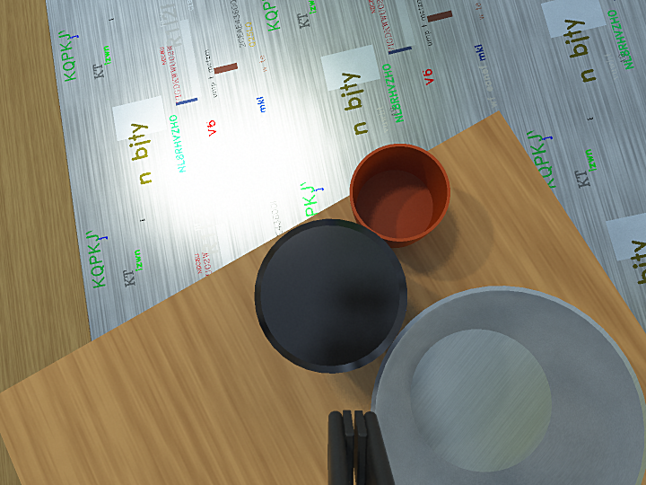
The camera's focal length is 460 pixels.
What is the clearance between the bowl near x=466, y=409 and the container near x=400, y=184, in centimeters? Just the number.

3.8

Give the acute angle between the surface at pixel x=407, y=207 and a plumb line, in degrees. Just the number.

90

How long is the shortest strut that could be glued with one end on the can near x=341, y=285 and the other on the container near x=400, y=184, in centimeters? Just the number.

0.6

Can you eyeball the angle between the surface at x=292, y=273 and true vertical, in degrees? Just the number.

90

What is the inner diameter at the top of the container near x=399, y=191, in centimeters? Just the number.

5.7

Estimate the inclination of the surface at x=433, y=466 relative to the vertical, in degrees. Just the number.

35

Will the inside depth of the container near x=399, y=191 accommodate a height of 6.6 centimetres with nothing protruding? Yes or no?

No.

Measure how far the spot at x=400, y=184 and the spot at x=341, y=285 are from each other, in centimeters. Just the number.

13.3

